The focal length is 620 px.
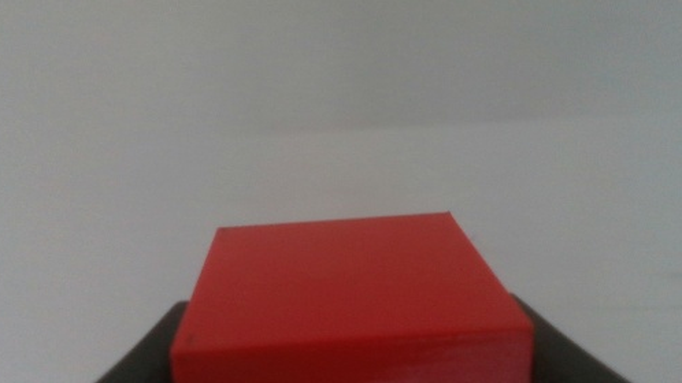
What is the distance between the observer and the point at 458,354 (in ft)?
0.294

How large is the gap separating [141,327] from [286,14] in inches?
4.27

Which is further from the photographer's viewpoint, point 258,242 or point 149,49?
point 149,49

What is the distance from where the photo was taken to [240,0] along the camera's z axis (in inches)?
7.01

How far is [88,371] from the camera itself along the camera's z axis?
0.202 m

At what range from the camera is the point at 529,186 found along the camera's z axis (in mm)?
197

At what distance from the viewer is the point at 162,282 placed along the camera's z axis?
7.71 inches

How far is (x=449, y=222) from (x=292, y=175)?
2.47 inches

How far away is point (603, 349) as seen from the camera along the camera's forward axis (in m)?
0.209

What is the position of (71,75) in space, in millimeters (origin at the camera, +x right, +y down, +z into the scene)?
(-78, -34, 179)

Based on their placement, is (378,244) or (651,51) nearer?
(378,244)

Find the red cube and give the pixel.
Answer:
[354,322]

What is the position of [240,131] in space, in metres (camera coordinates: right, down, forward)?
(-0.030, -0.018, 0.187)

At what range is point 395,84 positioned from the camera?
0.187 m

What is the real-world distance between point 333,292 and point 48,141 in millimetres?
124

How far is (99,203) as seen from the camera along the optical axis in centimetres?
18.9

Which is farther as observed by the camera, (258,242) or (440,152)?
(440,152)

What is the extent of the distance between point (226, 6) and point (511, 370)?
0.423ft
